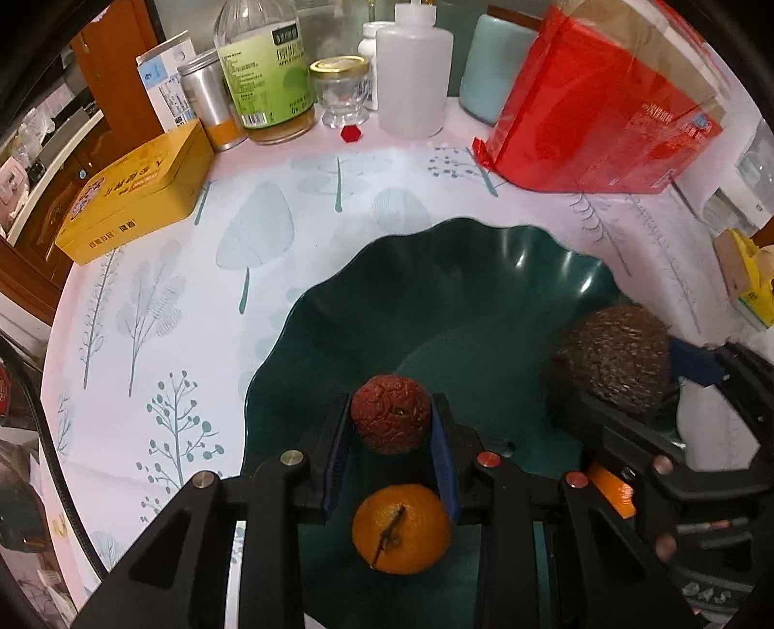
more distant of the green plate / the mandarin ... The green plate
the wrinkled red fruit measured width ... 3.0 cm
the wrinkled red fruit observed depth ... 10.1 cm
